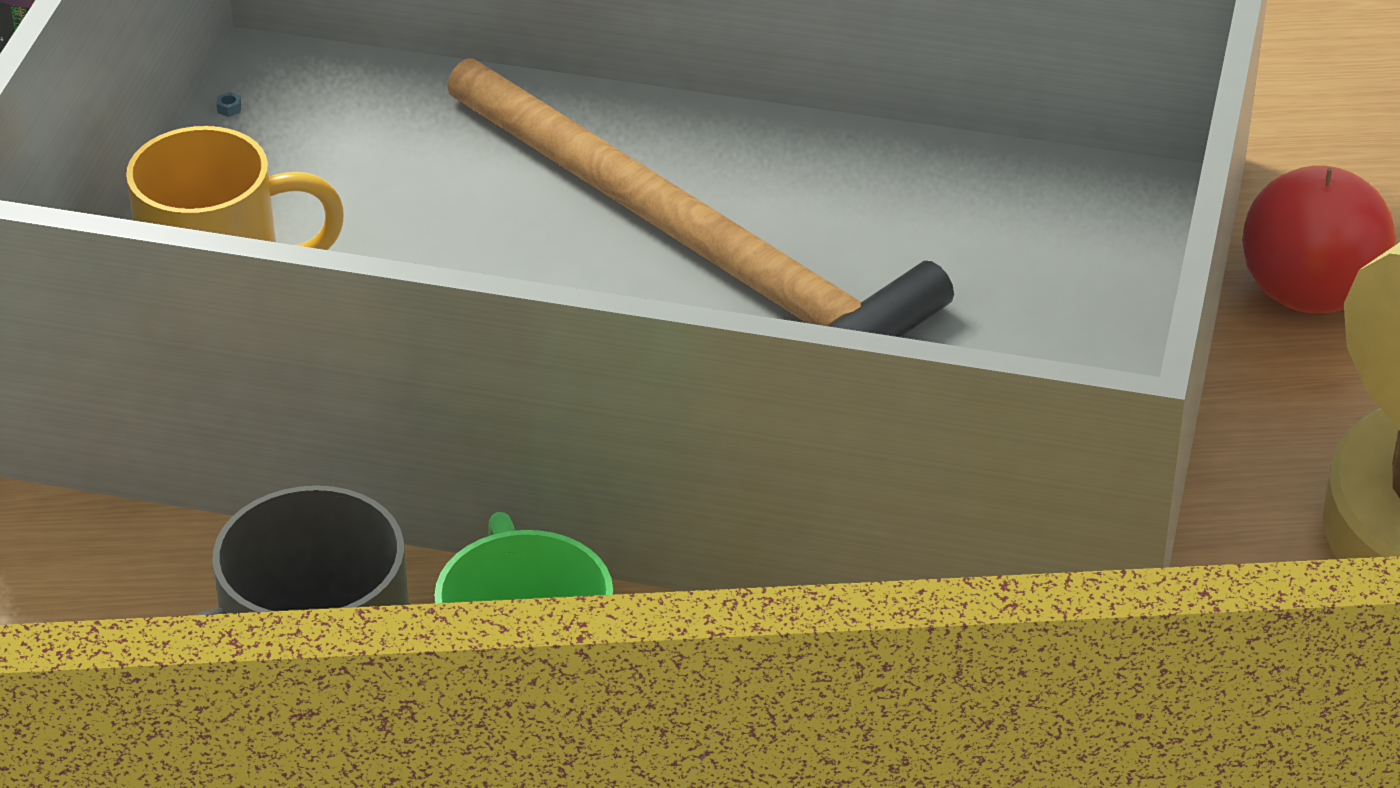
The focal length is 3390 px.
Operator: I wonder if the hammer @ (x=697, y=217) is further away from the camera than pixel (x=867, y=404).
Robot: Yes
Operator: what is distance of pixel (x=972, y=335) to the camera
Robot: 1.77 m
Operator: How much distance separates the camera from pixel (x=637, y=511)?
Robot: 1.60 m
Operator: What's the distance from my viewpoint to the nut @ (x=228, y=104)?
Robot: 1.91 m
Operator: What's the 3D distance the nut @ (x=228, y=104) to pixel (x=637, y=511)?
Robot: 0.44 m
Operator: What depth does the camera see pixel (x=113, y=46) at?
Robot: 1.79 m
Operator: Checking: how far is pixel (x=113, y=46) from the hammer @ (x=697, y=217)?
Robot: 0.32 m
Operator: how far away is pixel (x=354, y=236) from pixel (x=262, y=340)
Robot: 0.25 m
